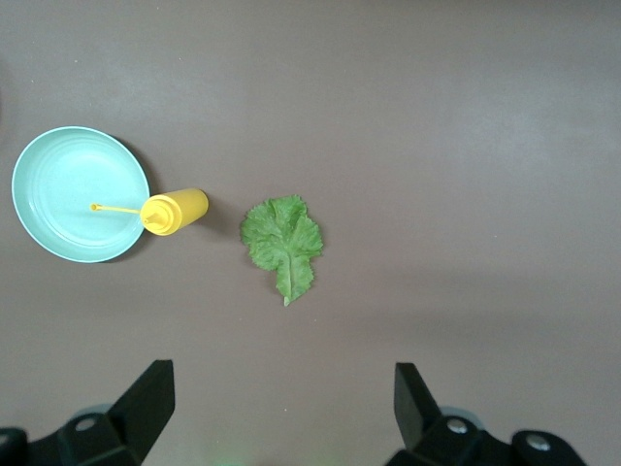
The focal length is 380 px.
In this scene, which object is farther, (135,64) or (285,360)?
(285,360)

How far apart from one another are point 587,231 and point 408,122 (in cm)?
33.7

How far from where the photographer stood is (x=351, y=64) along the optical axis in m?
0.540

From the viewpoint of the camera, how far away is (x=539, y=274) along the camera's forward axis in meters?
0.601

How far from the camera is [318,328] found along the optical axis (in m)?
0.613

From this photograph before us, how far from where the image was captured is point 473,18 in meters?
0.531

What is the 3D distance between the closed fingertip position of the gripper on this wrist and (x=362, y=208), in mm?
436

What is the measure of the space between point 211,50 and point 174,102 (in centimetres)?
9.1

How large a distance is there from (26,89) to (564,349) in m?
0.934

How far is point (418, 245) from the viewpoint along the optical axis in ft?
1.936

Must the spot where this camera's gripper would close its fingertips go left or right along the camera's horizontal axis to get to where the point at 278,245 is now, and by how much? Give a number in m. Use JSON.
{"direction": "left", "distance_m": 0.041}

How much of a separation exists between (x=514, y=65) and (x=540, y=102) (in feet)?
0.222

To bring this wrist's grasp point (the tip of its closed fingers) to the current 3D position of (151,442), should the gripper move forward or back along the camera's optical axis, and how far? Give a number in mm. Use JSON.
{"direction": "back", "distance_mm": 34}

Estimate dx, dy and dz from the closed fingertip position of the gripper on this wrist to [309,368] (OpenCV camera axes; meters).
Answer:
(0.004, 0.163, 0.462)

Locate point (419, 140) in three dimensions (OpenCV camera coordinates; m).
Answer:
(0.160, -0.141, 0.561)

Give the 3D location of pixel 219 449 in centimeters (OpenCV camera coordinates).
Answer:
(-16.3, 37.7, 65.2)

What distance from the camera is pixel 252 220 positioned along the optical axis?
0.574 m

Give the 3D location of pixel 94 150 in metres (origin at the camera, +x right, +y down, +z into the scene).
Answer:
(-0.322, -0.124, 0.550)

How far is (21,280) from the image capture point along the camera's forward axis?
1.940 ft

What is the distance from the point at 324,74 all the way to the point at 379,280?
12.71 inches

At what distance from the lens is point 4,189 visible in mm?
565

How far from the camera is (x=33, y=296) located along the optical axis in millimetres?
596

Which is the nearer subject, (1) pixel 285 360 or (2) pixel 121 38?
(2) pixel 121 38

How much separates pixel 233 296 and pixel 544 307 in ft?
1.669

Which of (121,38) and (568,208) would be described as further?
(568,208)
